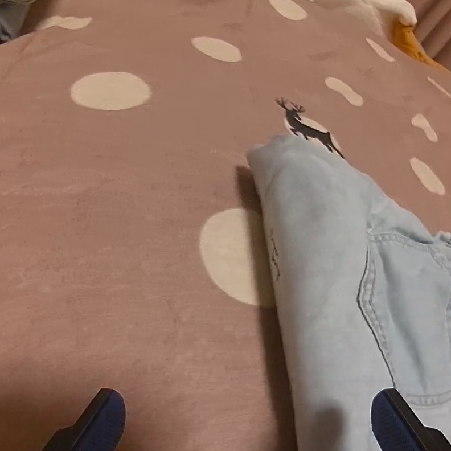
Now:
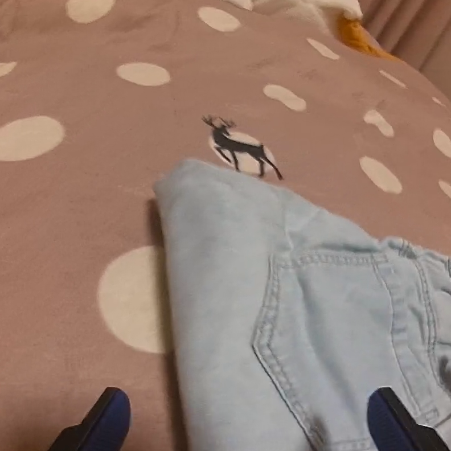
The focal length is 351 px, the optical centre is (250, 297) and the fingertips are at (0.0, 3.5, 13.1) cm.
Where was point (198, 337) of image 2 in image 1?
[310, 291]
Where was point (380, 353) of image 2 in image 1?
[439, 324]
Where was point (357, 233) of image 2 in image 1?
[418, 224]
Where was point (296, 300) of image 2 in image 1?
[381, 269]
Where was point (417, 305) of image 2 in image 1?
out of view
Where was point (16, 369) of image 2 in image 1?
[115, 305]
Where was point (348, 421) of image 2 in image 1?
[416, 378]
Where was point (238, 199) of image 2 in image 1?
[339, 175]
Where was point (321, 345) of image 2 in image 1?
[397, 311]
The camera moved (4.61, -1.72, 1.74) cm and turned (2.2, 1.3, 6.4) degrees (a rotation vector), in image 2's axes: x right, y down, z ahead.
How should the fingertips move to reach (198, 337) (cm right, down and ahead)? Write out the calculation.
Same point in image 1: (310, 291)
Lens distortion: small
With the camera's turn undone = (310, 291) rotated by (-2.2, -1.3, -6.4) degrees = (302, 298)
Shift in x = 302 - 198 = 104 px
Pixels from centre = 302 - 250 = 52 px
Depth = (focal length * move right - pixels from centre * move ahead) / shift = (351 * 4.61 - 52 * 1.74) / 104 = (1618.11 - 90.48) / 104 = 1527.63 / 104 = 14.7 cm
Right of the camera = (x - centre x) * depth / focal length = (198 - 250) * 14.7 / 351 = -2.2 cm
Down from the camera = (y - centre y) * depth / focal length = (337 - 297) * 14.7 / 351 = 1.7 cm
From the fingertips = (right, down, depth) - fingertips = (-2.2, 1.7, 14.7) - (0.0, 3.5, 13.1) = (-2.2, -1.8, 1.6) cm
Would closing now pinch that exact spot? no
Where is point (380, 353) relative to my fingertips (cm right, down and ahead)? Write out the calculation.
Same point in image 1: (439, 324)
Lens distortion: too large to triangulate
Depth ~ 18.8 cm
Right of the camera ~ 7.3 cm
Down from the camera ~ 3.2 cm
From the fingertips = (right, down, depth) - fingertips = (7.3, 3.2, 18.8) - (0.0, 3.5, 13.1) = (7.3, -0.3, 5.7) cm
Would closing now pinch that exact spot? no
